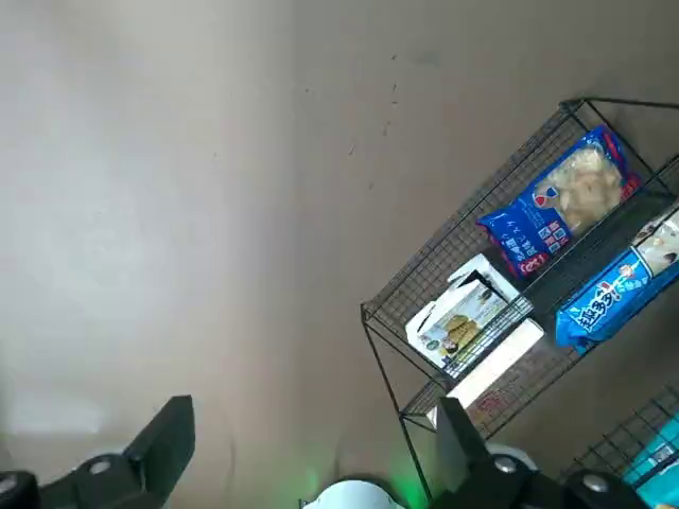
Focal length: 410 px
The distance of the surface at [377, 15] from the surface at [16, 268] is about 64.8cm.
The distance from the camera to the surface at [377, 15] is 52.4cm.
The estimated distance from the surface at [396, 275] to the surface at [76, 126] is 50.1cm.
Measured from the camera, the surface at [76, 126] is 57.3cm away.
